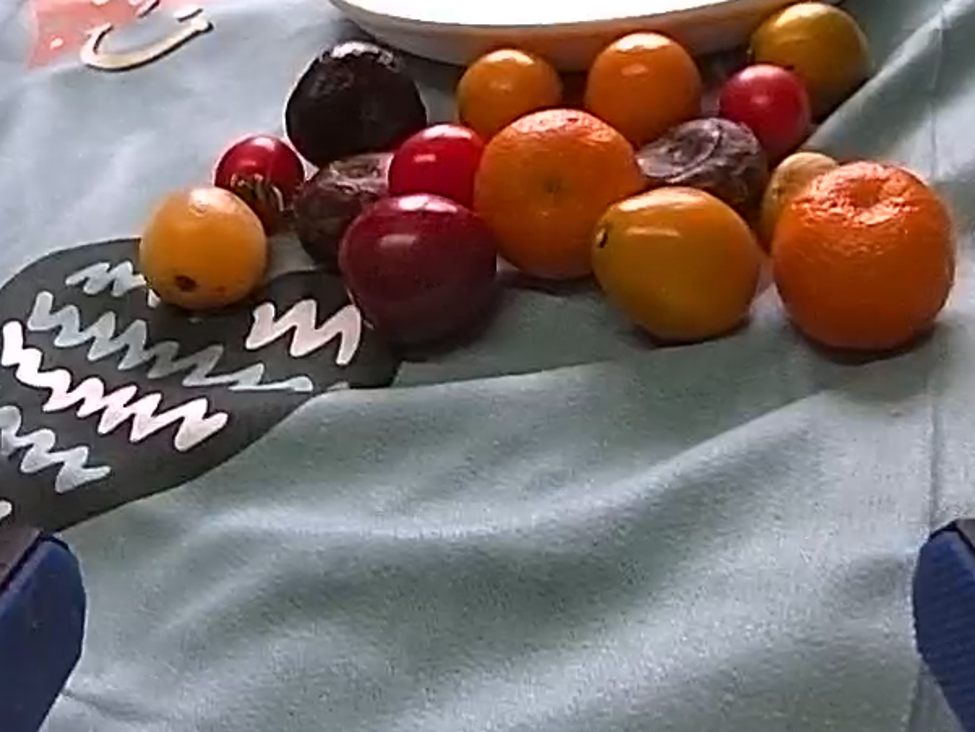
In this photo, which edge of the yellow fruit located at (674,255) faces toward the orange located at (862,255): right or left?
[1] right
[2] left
[1]

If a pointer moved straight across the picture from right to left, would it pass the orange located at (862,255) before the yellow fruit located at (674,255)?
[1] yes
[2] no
[1]

